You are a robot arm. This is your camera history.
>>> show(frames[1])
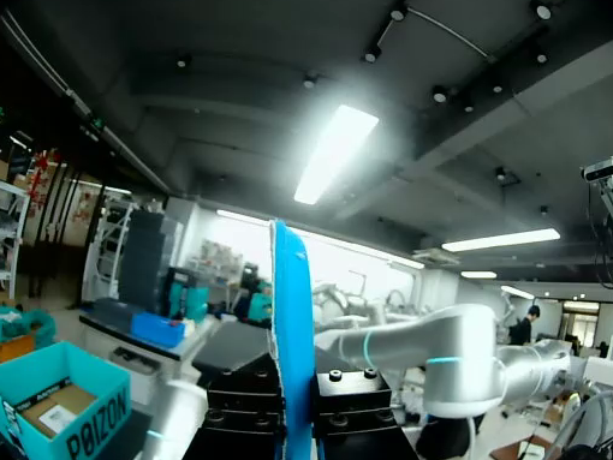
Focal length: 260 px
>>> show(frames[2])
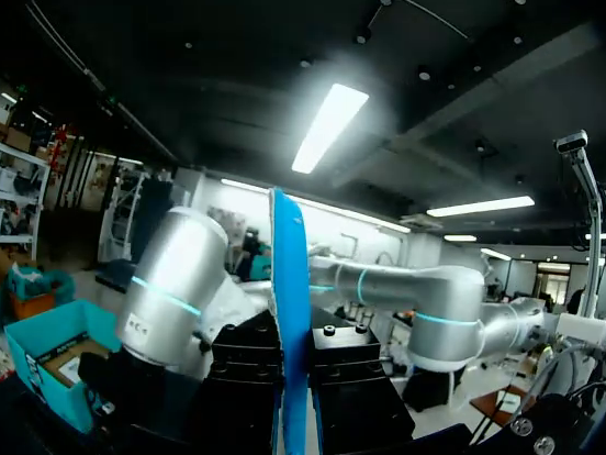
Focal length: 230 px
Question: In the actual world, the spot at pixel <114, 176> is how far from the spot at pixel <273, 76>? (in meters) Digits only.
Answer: 3.36

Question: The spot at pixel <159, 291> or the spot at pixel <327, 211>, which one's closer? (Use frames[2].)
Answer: spot at pixel <159, 291>

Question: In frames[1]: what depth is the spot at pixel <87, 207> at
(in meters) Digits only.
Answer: 3.01

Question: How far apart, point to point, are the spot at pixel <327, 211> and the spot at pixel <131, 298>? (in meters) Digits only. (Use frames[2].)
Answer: 4.90

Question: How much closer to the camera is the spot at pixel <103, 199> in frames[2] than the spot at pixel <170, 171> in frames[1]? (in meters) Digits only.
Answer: 0.94

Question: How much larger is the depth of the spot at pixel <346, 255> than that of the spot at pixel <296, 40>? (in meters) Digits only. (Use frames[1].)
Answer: 3.41

